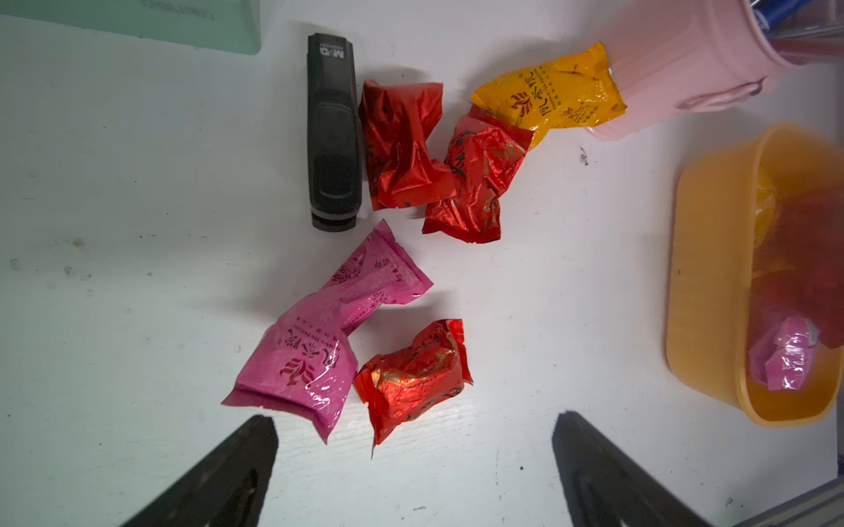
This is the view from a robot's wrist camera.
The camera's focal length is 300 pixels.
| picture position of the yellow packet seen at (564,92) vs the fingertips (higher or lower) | higher |
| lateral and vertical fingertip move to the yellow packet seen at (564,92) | right 10.1 cm, up 9.3 cm |
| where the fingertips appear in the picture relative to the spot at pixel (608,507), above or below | above |
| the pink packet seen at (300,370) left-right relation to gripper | left |
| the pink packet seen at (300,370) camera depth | 14.1 cm |
